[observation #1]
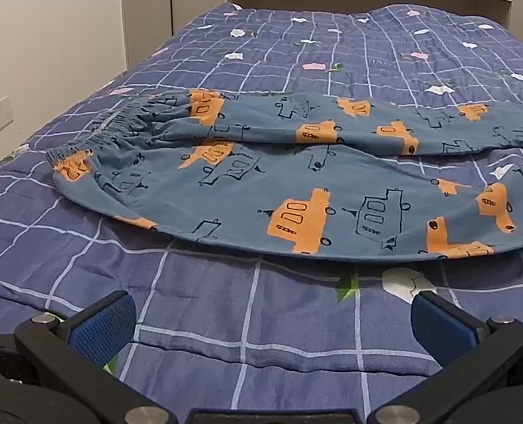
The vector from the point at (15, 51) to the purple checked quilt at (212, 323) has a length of 142 cm.
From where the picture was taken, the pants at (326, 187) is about 37 cm away.
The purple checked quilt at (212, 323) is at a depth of 25 cm.
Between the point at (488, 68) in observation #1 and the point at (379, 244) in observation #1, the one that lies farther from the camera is the point at (488, 68) in observation #1.
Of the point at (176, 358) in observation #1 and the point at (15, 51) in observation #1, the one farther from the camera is the point at (15, 51) in observation #1.
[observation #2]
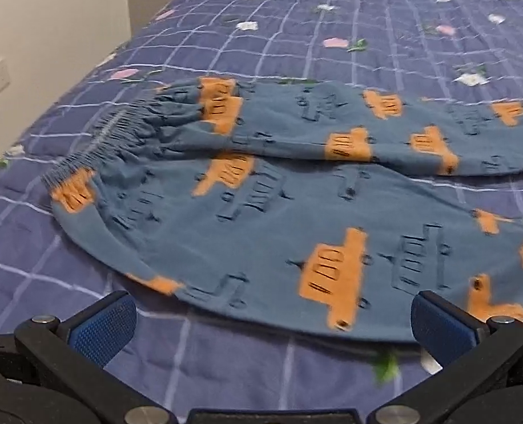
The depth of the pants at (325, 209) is 35 cm.
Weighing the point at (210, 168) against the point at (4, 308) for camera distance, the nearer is the point at (4, 308).
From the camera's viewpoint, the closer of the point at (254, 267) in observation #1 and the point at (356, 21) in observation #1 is the point at (254, 267) in observation #1.
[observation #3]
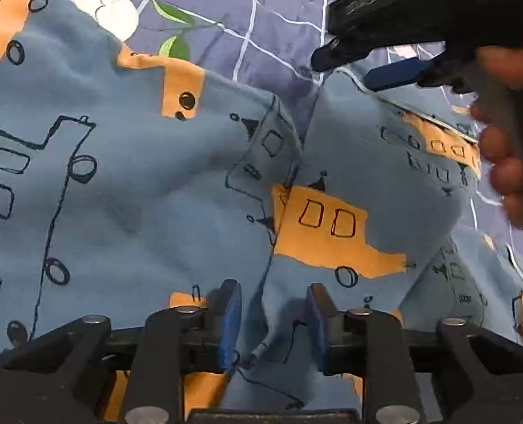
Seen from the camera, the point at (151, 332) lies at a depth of 9 cm.
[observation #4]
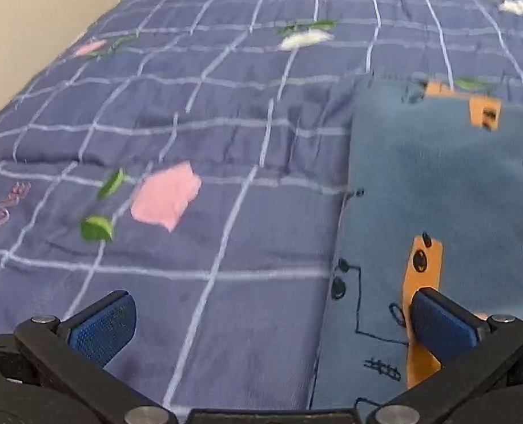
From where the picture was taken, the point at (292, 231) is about 21 cm away.
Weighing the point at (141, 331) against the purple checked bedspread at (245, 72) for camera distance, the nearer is the point at (141, 331).
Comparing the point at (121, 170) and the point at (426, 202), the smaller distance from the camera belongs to the point at (426, 202).
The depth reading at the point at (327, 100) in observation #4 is 29 cm.
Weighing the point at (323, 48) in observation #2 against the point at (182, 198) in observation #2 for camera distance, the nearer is the point at (182, 198) in observation #2.
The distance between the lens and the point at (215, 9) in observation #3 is 25 cm.
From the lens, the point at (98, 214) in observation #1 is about 34 cm away.
